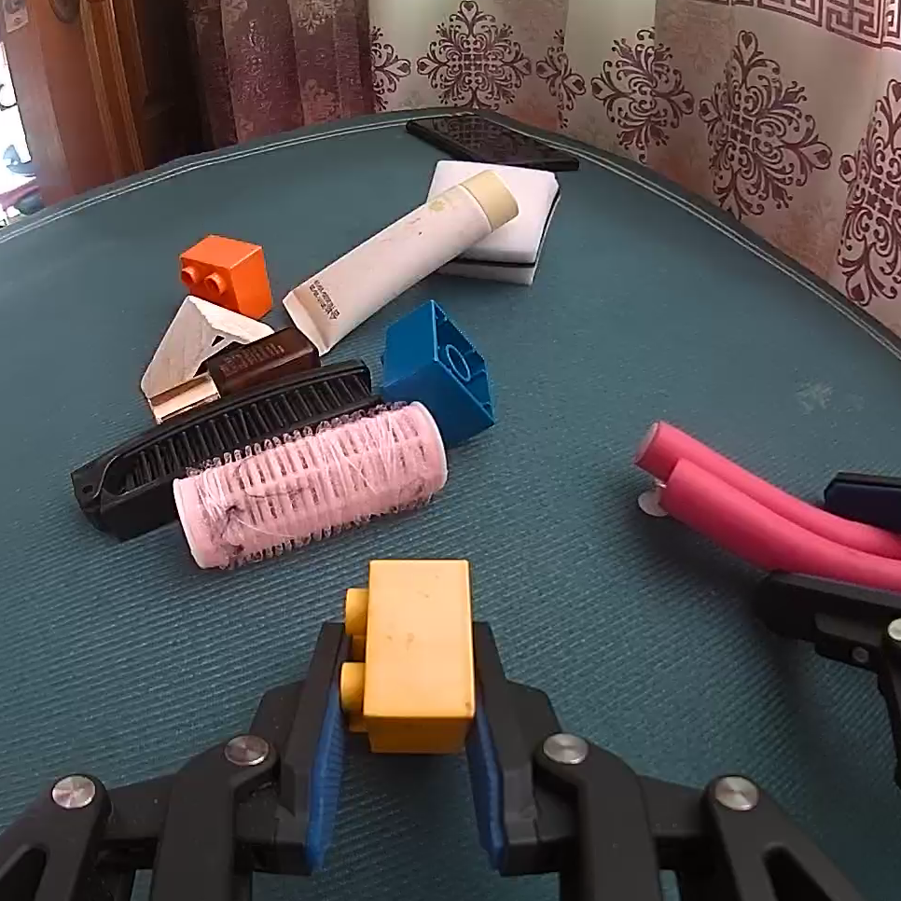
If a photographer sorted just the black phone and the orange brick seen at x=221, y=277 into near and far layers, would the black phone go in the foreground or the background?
the background
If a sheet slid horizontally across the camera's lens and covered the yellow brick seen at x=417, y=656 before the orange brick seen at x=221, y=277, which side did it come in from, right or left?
right
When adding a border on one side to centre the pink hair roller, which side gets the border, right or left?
left
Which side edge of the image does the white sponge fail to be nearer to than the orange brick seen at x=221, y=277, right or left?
left
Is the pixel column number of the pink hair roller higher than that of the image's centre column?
no
